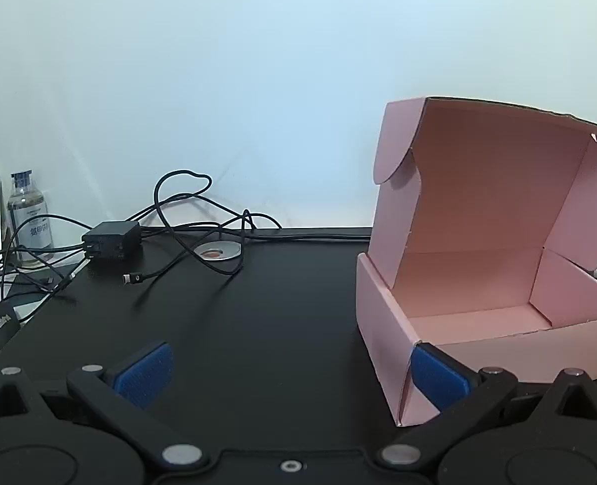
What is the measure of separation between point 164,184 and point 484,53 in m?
0.51

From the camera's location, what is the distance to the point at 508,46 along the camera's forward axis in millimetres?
455

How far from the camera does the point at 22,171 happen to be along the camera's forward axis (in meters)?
0.45

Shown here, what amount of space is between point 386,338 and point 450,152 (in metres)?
0.12

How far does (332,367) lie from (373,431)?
0.06m

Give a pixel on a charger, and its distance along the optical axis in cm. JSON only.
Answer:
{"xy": [110, 239], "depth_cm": 39.1}

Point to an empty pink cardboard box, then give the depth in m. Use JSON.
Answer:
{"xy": [500, 310], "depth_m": 0.289}

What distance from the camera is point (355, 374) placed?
0.23 metres

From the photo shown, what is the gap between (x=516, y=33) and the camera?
0.45 meters

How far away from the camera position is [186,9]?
1.405 ft

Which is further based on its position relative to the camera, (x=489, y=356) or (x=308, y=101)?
(x=308, y=101)

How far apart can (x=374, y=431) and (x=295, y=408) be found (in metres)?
0.05

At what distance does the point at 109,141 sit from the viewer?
483 mm

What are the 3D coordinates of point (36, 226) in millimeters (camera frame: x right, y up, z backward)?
(-398, 28, -468)

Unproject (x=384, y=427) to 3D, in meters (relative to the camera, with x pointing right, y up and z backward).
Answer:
(0.047, -0.100, -0.181)

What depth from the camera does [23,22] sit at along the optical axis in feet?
1.31

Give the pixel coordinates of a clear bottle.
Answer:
(27, 216)

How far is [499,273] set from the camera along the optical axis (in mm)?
278

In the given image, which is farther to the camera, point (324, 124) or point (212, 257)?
point (324, 124)

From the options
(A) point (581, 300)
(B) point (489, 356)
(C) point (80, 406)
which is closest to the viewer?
(C) point (80, 406)
